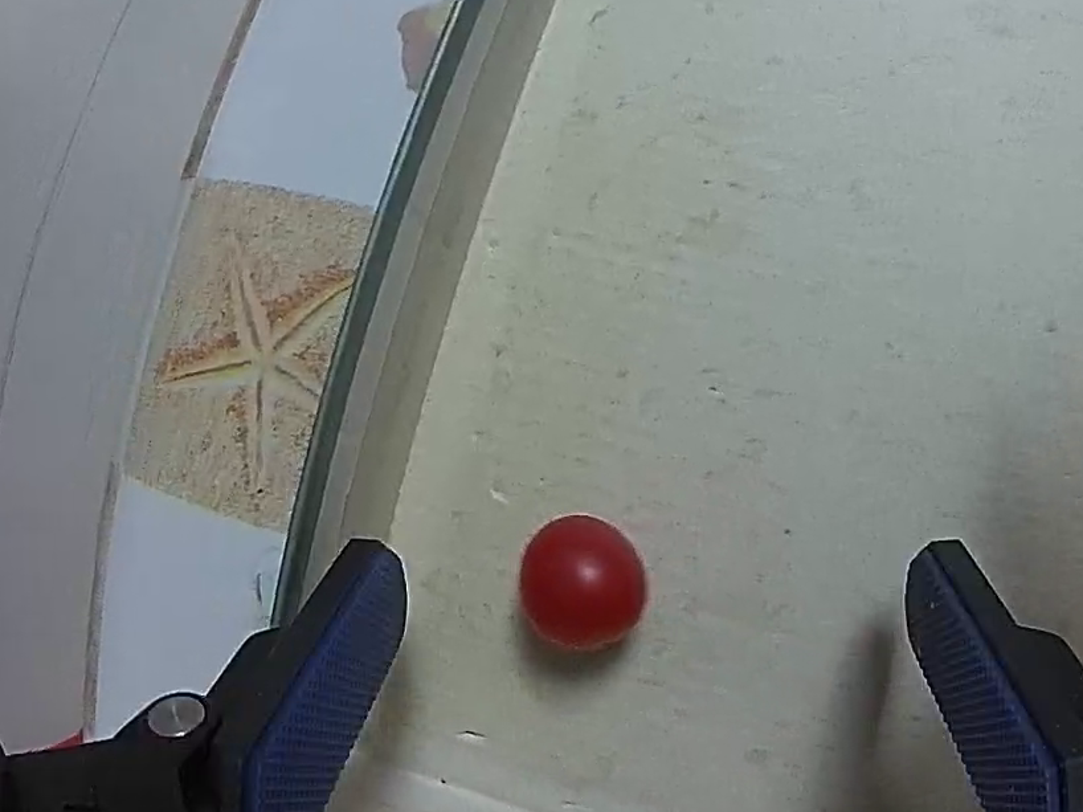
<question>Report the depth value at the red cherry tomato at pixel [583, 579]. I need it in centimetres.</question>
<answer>About 12.0 cm from the camera.</answer>
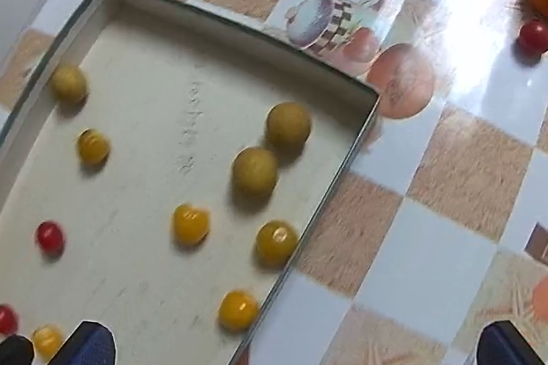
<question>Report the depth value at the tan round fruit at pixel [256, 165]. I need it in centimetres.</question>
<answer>About 22.8 cm from the camera.</answer>
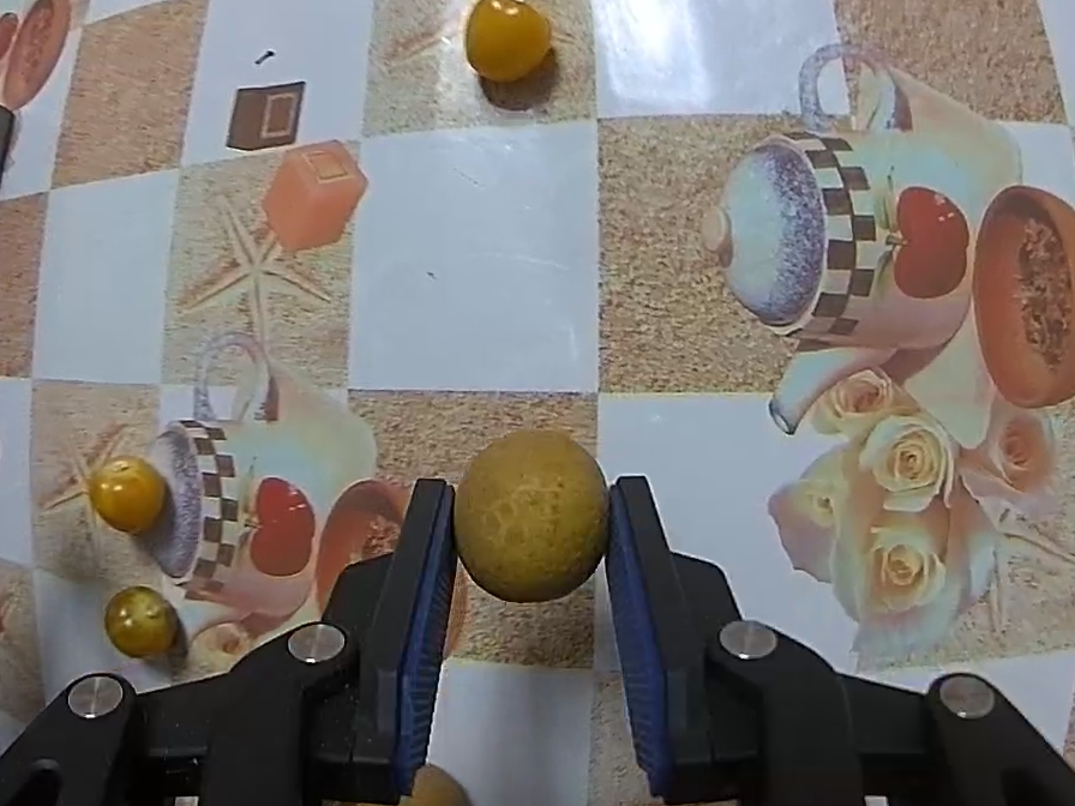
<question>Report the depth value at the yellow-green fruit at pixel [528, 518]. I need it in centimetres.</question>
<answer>About 10.6 cm from the camera.</answer>
